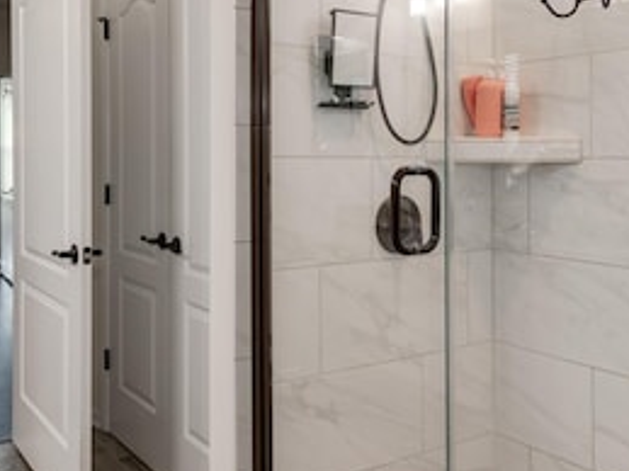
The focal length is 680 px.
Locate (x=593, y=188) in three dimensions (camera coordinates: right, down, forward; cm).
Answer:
(77, -14, 210)

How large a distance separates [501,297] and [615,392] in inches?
15.9

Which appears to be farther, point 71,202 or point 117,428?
point 117,428

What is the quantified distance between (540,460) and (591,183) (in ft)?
2.81

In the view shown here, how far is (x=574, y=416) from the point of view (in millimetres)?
2195

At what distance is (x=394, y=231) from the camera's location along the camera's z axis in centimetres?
190

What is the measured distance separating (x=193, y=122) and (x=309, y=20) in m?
0.73

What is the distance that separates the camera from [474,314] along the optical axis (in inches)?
90.1

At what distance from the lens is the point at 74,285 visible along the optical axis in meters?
2.12

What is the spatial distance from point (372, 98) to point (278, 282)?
1.82ft

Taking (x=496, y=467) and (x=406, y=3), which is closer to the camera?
(x=406, y=3)

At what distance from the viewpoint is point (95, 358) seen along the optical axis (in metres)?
2.97

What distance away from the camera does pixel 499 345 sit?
234cm

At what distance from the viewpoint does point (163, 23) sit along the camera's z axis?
2.43 m

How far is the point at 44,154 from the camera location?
91.1 inches

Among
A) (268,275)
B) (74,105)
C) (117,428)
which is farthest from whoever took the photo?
(117,428)

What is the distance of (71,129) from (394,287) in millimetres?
1119

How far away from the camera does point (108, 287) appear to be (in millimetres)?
2878

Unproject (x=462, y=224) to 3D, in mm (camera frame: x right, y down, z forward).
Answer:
(430, -41, 2200)

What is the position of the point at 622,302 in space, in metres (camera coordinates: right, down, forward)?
(0.82, 0.18, 2.08)

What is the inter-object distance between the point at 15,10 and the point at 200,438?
1812 mm

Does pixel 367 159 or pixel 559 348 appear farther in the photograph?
pixel 559 348

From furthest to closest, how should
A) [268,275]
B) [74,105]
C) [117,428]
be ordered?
[117,428] → [74,105] → [268,275]
